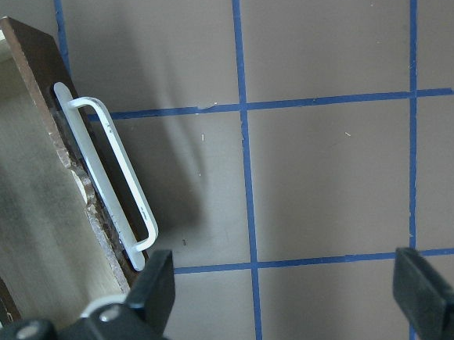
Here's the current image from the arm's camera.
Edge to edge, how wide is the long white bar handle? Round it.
around 4 cm
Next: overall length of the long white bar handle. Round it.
around 16 cm
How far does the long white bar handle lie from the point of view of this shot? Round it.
around 35 cm
